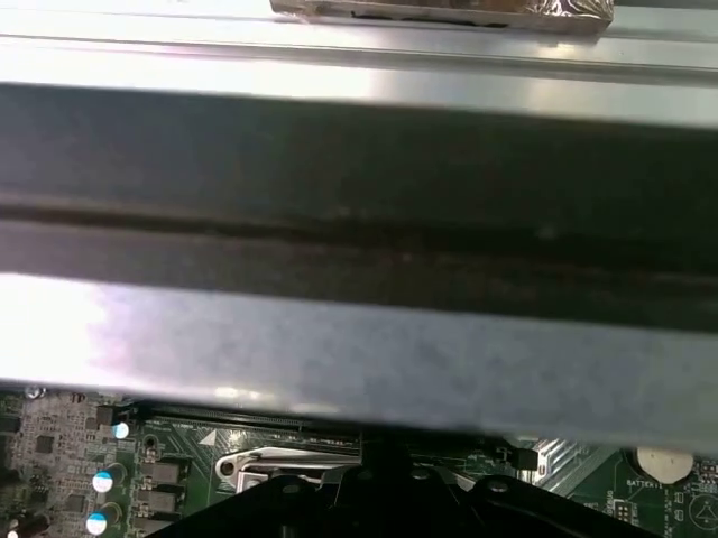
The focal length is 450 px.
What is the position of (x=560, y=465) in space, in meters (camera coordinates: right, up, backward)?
(0.075, -0.070, -0.163)

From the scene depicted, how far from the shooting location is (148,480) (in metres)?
0.173

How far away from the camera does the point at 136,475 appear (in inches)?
6.87

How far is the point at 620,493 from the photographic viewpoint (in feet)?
0.543

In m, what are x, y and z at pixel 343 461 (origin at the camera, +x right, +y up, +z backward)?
(-0.005, -0.071, -0.168)

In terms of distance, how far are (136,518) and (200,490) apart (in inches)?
1.05

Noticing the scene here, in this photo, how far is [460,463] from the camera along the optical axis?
16.9 centimetres

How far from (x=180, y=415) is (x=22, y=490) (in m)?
0.071

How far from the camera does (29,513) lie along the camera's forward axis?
0.174 meters

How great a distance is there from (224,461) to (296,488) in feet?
0.286

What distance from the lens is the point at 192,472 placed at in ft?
0.570

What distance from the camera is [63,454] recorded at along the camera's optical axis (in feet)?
0.580

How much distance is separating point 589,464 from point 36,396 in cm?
22.0

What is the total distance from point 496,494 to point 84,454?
161 mm

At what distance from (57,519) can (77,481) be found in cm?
1.6

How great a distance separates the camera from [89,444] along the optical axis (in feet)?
0.580

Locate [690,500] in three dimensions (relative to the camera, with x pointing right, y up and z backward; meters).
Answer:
(0.125, -0.084, -0.164)

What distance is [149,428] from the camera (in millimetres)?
176
